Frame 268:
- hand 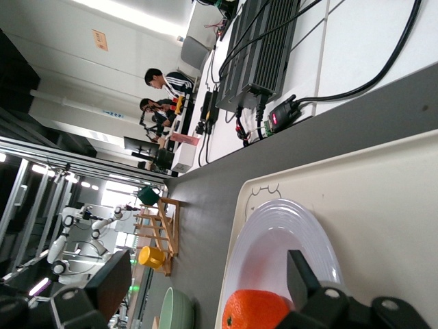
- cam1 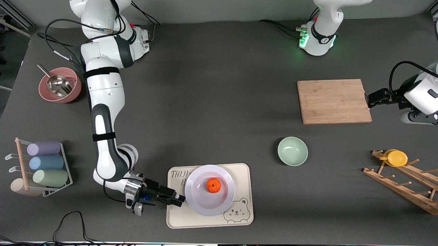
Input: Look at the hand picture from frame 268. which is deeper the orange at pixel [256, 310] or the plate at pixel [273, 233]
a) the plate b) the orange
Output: a) the plate
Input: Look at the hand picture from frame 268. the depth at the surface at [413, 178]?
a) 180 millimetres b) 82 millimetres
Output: a) 180 millimetres
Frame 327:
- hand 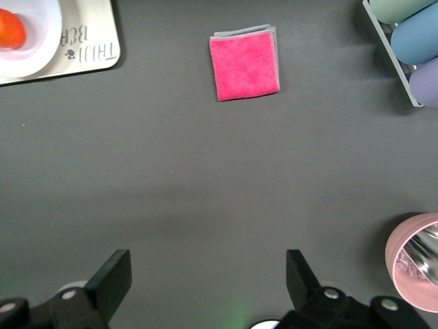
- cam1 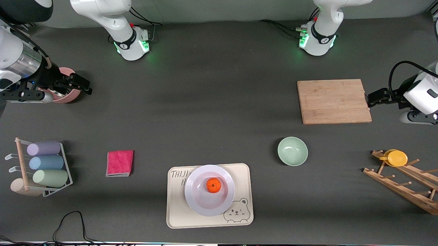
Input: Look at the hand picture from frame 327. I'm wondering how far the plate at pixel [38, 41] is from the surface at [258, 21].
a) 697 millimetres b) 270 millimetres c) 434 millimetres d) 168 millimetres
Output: c) 434 millimetres
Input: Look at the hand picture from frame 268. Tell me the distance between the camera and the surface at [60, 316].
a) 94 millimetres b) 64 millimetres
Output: a) 94 millimetres
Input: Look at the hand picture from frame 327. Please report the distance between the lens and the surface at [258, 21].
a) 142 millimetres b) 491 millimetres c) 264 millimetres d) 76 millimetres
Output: b) 491 millimetres
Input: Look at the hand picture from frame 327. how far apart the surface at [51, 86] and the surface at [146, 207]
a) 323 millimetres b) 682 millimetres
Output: a) 323 millimetres
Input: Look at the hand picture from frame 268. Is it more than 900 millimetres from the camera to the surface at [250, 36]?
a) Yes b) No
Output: b) No
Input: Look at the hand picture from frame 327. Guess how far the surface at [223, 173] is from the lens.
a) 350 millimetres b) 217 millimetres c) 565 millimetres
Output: c) 565 millimetres
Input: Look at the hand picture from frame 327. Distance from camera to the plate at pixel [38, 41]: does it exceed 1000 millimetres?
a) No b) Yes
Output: a) No
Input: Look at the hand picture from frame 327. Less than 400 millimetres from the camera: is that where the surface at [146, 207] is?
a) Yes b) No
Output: b) No
